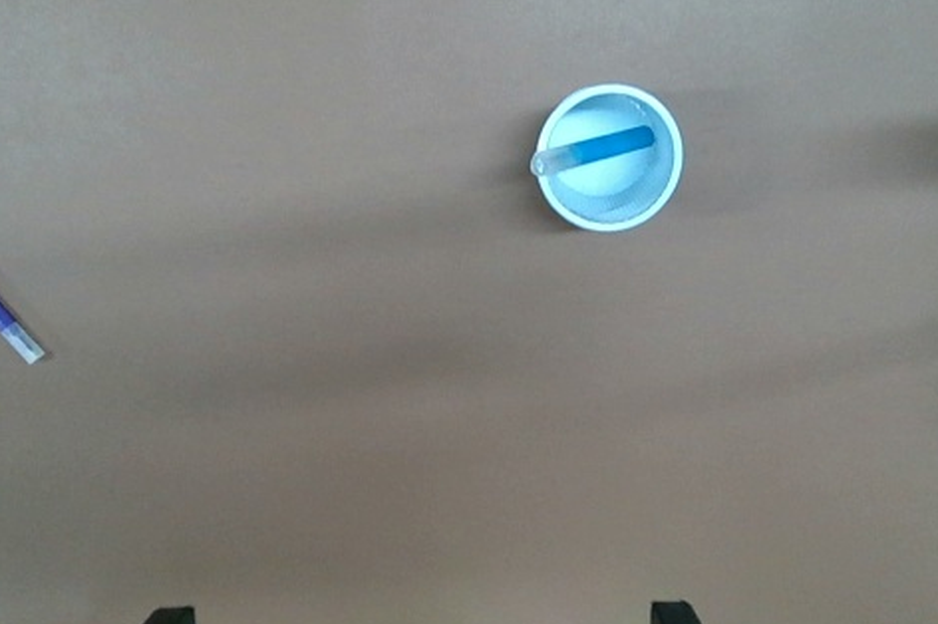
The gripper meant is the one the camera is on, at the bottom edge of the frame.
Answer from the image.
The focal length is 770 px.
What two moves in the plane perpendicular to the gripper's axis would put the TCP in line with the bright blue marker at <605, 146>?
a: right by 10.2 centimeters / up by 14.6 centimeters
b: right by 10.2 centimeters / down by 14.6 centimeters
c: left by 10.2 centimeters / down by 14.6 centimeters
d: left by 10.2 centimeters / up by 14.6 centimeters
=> a
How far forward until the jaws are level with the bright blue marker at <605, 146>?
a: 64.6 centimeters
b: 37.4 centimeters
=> b
